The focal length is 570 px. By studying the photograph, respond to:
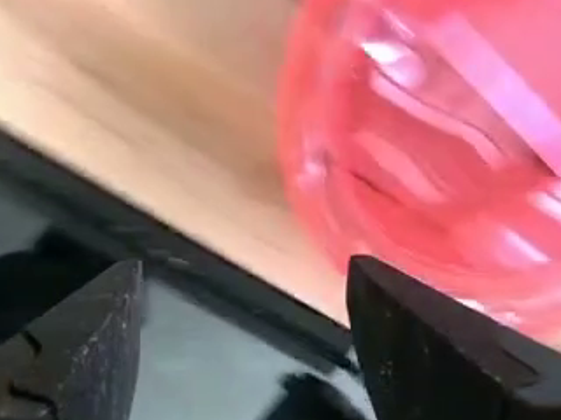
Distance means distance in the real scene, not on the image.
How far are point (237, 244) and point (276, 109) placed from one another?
0.163ft

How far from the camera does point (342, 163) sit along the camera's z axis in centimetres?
19.5

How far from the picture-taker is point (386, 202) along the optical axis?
0.657ft

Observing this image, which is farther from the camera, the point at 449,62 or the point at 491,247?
the point at 491,247

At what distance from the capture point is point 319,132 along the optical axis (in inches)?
7.50

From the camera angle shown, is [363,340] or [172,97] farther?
[172,97]

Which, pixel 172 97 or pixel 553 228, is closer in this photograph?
pixel 172 97

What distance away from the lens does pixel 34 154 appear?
0.184m

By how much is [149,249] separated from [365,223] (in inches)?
2.98

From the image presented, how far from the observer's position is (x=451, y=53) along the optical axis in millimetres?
184

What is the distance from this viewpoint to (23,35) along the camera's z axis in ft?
0.557

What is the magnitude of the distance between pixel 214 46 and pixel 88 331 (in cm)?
12.5

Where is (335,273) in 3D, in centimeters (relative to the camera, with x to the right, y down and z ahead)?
(1.9, 2.3, 21.0)

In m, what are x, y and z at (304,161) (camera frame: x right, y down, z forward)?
(0.007, -0.016, 0.194)

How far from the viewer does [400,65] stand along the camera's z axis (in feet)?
0.607

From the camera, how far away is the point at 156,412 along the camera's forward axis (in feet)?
0.765

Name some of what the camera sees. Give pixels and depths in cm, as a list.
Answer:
- plate (533, 97): 19.1 cm

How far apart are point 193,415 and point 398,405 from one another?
16.5 cm
